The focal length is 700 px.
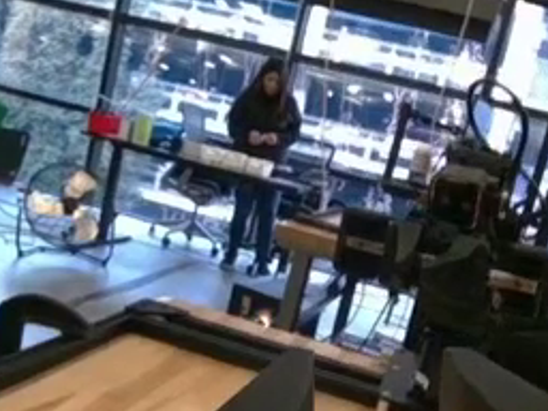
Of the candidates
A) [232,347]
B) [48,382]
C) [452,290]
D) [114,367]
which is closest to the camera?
[452,290]

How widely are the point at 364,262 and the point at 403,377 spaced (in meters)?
0.211

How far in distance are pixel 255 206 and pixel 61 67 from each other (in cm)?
191.6

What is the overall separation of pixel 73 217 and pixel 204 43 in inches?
60.89

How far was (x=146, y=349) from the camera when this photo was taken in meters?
0.767

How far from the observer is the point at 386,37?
4.752 metres

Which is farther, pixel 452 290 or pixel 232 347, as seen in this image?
pixel 232 347

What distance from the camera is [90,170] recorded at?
4.776 meters

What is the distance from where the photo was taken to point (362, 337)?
10.335 ft

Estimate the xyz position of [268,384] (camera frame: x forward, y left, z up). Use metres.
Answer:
(0.089, 0.001, -0.023)

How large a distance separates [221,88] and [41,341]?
445.4 centimetres

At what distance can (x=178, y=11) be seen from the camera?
5123mm

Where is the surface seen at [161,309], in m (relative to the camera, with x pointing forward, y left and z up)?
(0.864, 0.138, -0.130)

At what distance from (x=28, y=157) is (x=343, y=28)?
2.442m

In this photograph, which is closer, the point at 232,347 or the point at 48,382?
the point at 48,382

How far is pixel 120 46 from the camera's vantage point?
5224 mm

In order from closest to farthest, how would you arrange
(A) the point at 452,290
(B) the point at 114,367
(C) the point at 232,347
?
(A) the point at 452,290 → (B) the point at 114,367 → (C) the point at 232,347

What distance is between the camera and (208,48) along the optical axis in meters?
5.065

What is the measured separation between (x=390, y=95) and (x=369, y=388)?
162.60 inches

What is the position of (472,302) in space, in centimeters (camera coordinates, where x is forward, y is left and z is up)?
(57.0, -16.7, -8.2)

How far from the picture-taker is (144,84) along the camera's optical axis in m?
5.183

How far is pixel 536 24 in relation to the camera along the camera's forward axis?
177.08 inches
